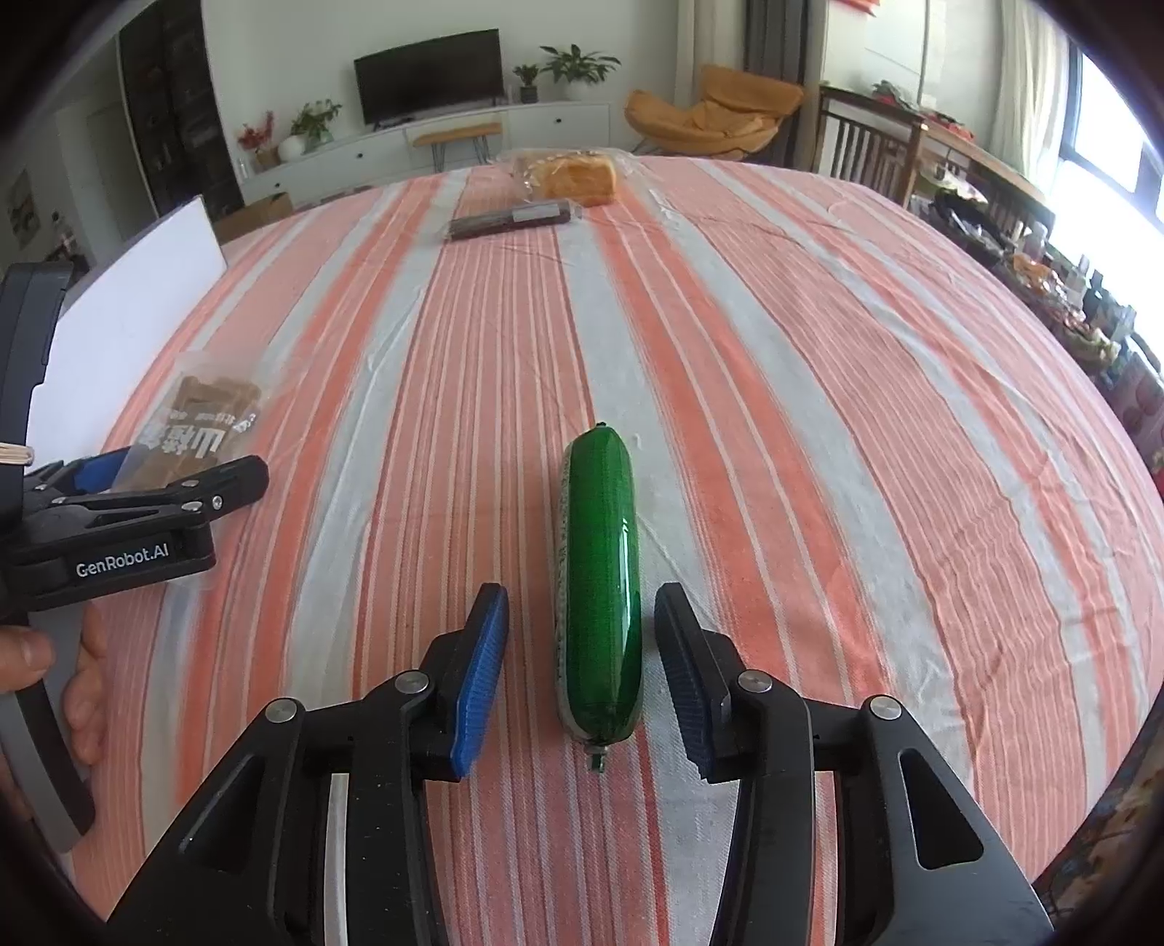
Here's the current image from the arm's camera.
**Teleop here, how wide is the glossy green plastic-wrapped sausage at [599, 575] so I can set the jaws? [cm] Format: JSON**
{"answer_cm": 2.2}

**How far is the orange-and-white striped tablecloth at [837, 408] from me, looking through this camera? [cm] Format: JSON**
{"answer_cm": 17.5}

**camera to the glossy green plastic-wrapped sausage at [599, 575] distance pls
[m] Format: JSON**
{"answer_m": 0.112}

